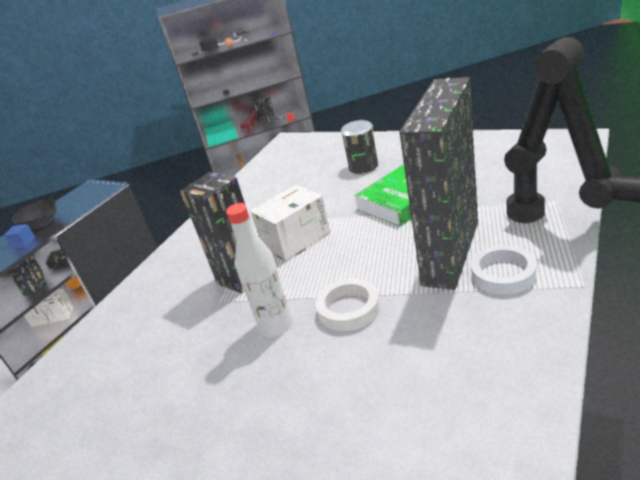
What's the distance between pixel (385,214) and the box at (441,181)? [centimeters] A rough figure will do.
32 cm
Say whether pixel (259,323) is located less than 210 cm from the camera that shot this. Reply YES or NO.
YES
Of pixel (49,220) and the bottle at (259,276), which is a longer way from the camera?
pixel (49,220)
Work out how far the box at (441,181) is from the camera's viewpoint. [centimeters] A rough figure will do.
81 cm
